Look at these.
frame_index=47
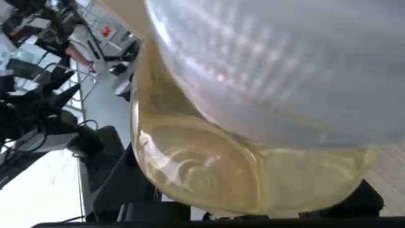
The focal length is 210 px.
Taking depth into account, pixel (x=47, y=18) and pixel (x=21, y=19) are 0.13 metres apart.
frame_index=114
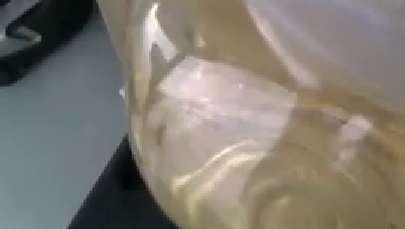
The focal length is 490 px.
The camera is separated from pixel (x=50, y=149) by 1.71 metres.
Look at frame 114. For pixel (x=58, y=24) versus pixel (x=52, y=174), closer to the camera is pixel (x=52, y=174).
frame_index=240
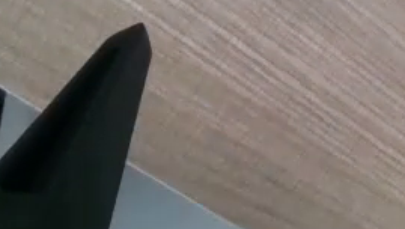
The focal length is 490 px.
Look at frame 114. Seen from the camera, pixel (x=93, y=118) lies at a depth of 1.71 metres.
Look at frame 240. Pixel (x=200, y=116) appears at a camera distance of 0.26 metres.
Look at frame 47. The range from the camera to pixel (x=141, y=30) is 0.75 metres.
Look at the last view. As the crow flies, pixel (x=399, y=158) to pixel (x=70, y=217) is 0.21 metres.
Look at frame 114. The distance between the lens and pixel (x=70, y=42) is 2.00 metres.
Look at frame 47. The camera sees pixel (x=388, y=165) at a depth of 0.28 metres.
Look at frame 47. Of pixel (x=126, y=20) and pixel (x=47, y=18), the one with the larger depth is pixel (x=47, y=18).
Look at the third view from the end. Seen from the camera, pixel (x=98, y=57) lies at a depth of 1.78 metres.
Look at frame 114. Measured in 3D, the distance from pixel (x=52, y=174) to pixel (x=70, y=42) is 0.57 metres.
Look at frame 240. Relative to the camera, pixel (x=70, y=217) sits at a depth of 0.09 metres.
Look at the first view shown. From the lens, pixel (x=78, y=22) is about 1.58 metres away.
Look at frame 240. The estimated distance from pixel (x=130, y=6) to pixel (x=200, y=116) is 0.06 metres.
